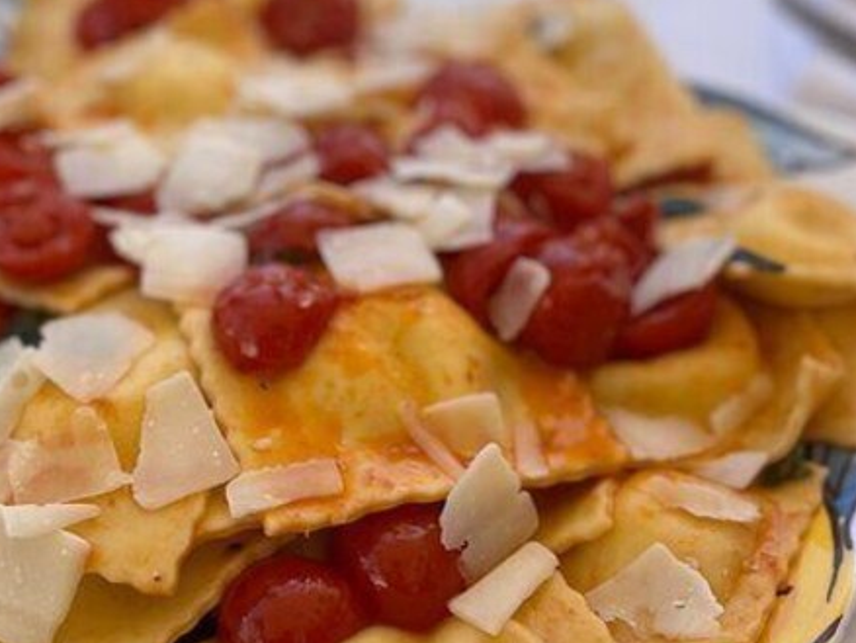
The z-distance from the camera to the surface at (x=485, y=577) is 0.474 m.
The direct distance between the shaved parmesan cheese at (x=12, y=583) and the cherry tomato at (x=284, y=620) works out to 0.051 m.
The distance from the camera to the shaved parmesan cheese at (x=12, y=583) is 0.467 m.
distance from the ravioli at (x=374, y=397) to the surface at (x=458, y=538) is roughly 0.037 m
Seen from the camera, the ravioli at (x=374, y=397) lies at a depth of 0.493 m.
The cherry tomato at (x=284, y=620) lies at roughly 0.462 m from the camera.
